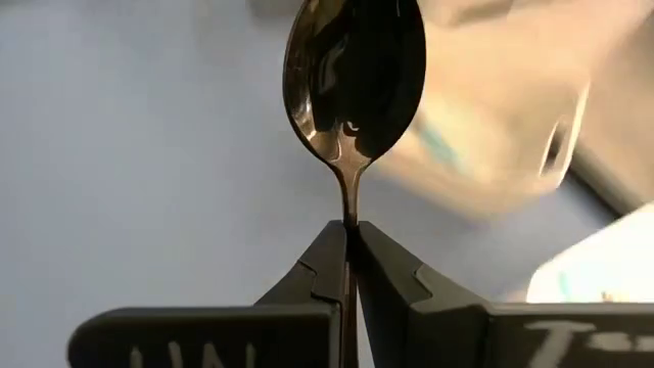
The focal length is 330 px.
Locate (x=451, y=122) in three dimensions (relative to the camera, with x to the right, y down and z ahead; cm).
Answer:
(13.2, -6.4, 35.3)

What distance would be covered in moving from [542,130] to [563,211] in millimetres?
78

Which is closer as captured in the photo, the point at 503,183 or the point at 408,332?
the point at 408,332

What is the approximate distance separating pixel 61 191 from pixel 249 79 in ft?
0.687

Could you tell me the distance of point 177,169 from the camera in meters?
0.307

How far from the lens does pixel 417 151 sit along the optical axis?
13.02 inches

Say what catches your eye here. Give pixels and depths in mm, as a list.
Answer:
- metal spoon (354, 71): 104 mm

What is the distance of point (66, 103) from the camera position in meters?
0.339

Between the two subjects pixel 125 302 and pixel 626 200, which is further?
pixel 626 200

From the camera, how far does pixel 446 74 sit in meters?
0.346

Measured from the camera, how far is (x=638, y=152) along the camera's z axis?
1.123 ft

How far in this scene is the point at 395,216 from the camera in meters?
0.295

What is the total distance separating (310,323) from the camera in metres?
0.034

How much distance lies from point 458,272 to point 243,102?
266 millimetres

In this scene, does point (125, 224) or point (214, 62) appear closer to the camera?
point (125, 224)

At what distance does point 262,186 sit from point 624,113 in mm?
410

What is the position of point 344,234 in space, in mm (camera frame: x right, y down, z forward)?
(5, 14, 93)

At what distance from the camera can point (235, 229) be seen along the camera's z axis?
0.917 feet
